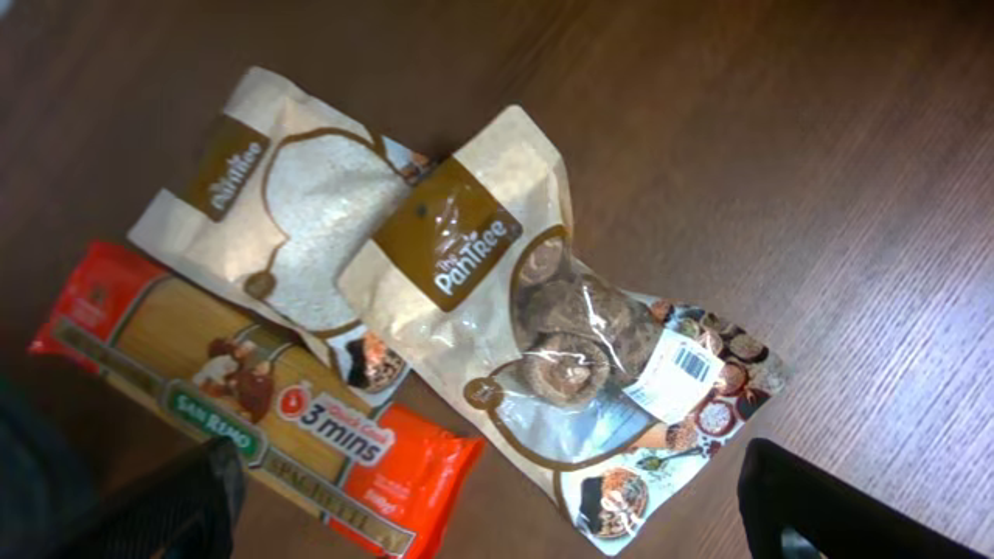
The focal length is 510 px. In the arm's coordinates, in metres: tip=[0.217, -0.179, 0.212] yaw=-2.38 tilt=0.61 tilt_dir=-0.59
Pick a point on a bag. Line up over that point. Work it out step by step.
Bag: at (601, 378)
Going straight down, the gripper lands at: (548, 394)
Gap right in the picture ≈ 0.031 m
Gap up in the picture ≈ 0.011 m
Picture right, in the arm's axes = (cos(yaw), sin(yaw)) = (cos(-2.38), sin(-2.38)) = (-0.724, -0.690)
Picture up, in the arm's axes = (-sin(yaw), cos(yaw)) = (0.690, -0.724)
Move = gap right × picture right + gap up × picture up = 0.031 × (-0.724, -0.690) + 0.011 × (0.690, -0.724) = (-0.015, -0.029) m
Goal = tip + move = (0.217, -0.179) + (-0.015, -0.029) = (0.202, -0.208) m
Distance to move = √((-0.015)² + (-0.029)²) = 0.033 m
Already lined up (within 0.02 m)? 0.033 ≥ 0.02, so no
